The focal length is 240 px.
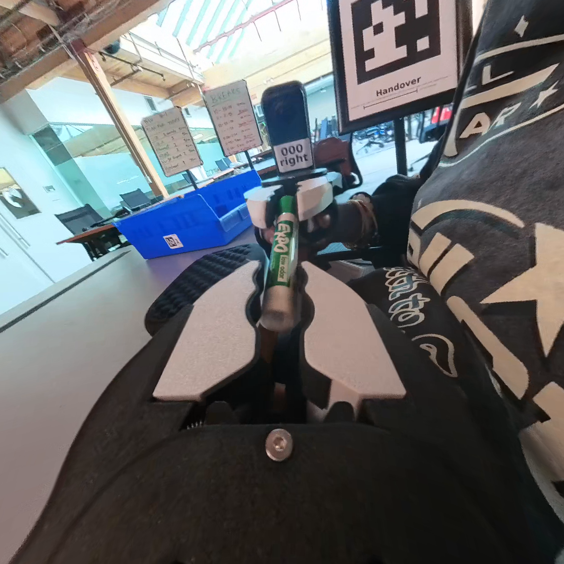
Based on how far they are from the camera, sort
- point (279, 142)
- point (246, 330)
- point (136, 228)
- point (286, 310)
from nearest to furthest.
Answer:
point (246, 330), point (286, 310), point (279, 142), point (136, 228)

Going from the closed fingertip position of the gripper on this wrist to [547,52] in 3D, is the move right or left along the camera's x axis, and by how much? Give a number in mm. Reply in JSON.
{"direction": "right", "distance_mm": 130}

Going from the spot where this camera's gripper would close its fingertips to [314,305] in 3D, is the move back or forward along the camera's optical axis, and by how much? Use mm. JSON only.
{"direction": "back", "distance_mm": 50}

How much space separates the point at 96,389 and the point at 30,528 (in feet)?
0.31

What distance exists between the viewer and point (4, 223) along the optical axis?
373.9 cm

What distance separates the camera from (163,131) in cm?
138.8

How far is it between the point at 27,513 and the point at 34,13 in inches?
212.86

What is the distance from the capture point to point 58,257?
433.7 cm

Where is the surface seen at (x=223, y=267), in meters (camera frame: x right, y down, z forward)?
(-0.075, -0.019, 0.304)

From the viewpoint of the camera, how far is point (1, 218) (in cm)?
372.1

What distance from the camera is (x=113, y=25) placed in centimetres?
330.2

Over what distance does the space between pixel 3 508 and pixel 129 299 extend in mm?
274

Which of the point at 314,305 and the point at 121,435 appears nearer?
the point at 121,435

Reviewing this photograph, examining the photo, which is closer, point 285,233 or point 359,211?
point 285,233

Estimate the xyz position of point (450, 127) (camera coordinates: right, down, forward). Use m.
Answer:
(0.143, -0.131, 0.200)

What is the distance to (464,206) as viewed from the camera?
130mm

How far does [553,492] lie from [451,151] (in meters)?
0.21

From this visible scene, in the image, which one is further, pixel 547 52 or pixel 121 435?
pixel 547 52

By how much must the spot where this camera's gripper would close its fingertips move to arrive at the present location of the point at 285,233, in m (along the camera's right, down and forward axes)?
(0.003, -0.021, 0.008)

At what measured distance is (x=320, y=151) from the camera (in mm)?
1886

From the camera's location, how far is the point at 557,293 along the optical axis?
0.07 metres

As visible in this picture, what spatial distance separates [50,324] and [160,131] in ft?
4.63

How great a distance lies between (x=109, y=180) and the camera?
16.300ft

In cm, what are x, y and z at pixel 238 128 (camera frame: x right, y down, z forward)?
(-25.4, -89.5, 137.7)

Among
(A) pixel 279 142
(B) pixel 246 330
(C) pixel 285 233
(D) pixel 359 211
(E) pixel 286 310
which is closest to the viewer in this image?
(B) pixel 246 330

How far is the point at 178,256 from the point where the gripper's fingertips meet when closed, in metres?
0.44

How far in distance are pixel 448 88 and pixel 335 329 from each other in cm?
61.6
